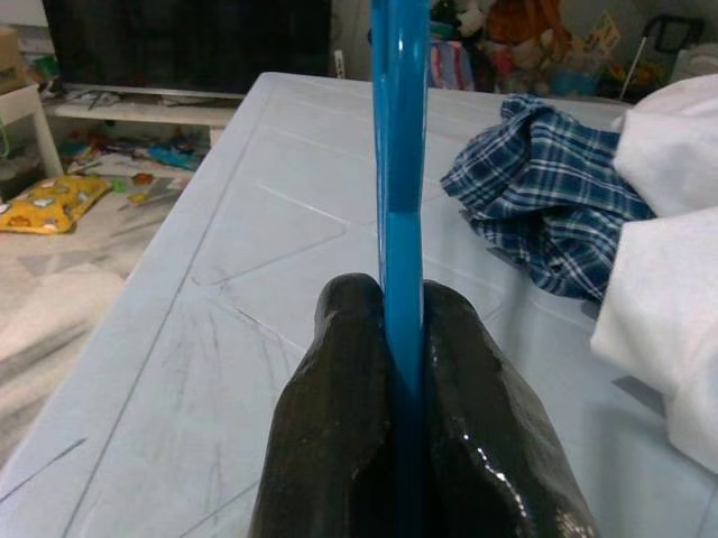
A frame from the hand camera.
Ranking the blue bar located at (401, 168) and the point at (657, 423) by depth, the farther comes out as the point at (657, 423).
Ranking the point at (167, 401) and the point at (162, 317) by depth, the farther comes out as the point at (162, 317).
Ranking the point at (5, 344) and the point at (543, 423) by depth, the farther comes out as the point at (5, 344).
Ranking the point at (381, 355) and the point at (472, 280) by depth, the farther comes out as the point at (472, 280).
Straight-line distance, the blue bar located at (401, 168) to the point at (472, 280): 21.0 cm.
